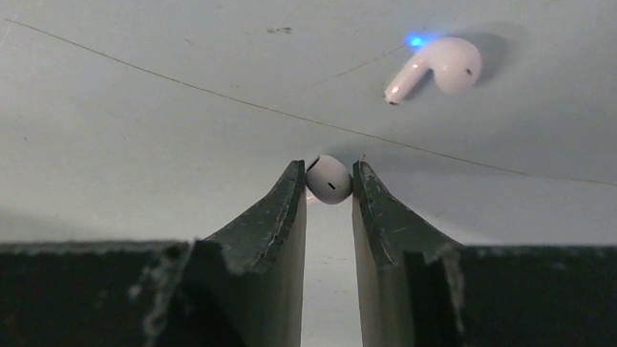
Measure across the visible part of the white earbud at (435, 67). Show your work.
Actual size ≈ 2.5 cm
Opposite edges: (397, 75), (481, 59)
Size in pixels = √((481 − 397)² + (75 − 59)²) = 86 px
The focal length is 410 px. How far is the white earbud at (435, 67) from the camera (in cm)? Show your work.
Distance = focal length × actual size ÷ size in pixels = 410 × 2.5 ÷ 86 = 11.9 cm
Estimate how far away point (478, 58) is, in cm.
12.1
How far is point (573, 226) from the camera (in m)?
0.16
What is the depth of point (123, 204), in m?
0.18
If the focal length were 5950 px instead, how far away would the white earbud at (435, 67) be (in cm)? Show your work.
Distance = focal length × actual size ÷ size in pixels = 5950 × 2.5 ÷ 86 = 173.0 cm
